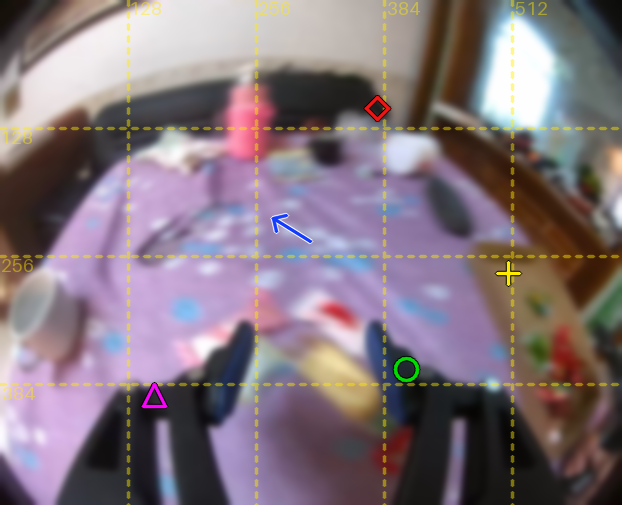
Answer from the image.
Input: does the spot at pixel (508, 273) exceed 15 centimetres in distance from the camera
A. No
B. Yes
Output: B.
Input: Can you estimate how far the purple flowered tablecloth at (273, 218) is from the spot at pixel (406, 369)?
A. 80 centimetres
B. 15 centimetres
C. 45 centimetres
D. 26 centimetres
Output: D.
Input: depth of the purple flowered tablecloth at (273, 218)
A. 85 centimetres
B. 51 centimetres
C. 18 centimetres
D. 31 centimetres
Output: D.
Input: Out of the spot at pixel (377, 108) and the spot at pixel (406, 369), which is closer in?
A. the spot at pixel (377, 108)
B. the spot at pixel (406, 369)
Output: B.
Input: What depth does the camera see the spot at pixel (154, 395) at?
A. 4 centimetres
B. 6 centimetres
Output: B.
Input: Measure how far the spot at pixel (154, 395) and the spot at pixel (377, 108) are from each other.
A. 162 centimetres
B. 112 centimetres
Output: A.
